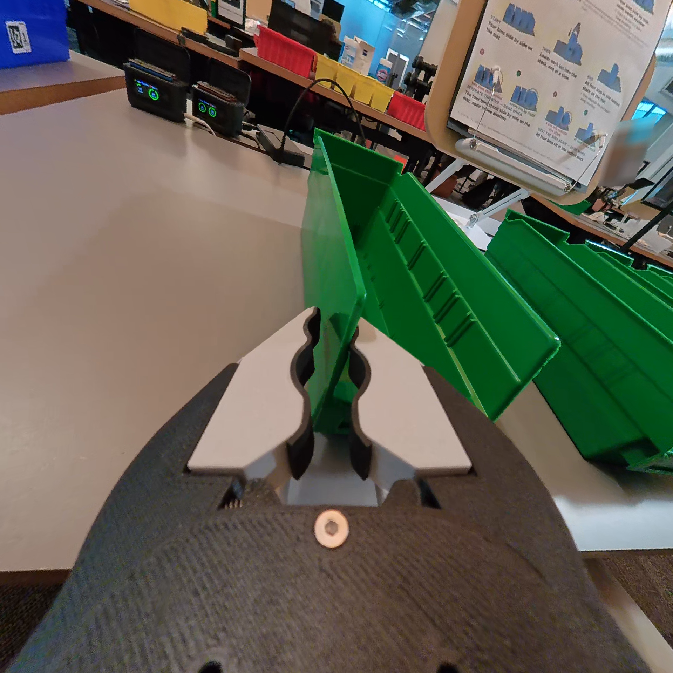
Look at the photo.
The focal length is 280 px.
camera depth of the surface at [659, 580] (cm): 101.4
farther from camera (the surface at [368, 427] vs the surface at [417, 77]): surface at [417, 77]
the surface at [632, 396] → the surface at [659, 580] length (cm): 149.1
